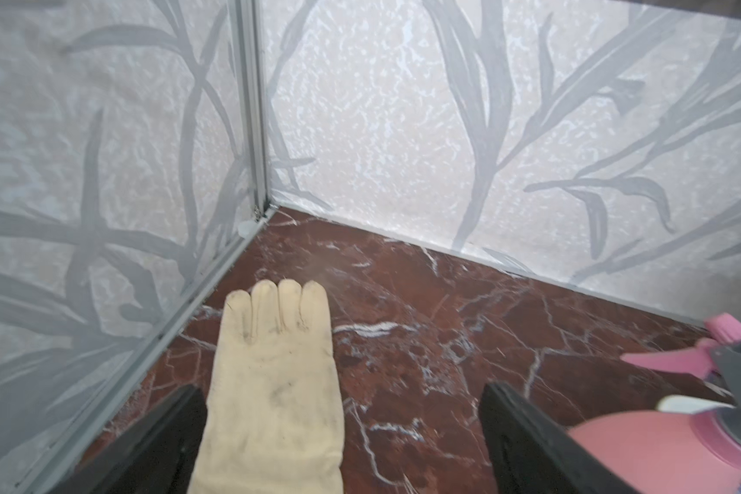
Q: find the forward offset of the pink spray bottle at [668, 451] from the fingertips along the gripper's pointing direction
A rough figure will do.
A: Approx. 5 cm.
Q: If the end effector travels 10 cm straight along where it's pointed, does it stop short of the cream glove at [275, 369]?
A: Yes
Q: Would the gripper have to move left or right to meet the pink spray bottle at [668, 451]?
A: Confirmed: right.
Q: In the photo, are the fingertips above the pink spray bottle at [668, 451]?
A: Yes.
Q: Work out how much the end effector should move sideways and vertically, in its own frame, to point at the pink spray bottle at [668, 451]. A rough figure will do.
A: It's 22 cm to the right and 12 cm down.
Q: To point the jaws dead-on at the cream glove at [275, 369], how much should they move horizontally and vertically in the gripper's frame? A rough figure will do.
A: Aligning the claw with the cream glove at [275, 369] in the gripper's frame takes 7 cm to the left and 19 cm down.
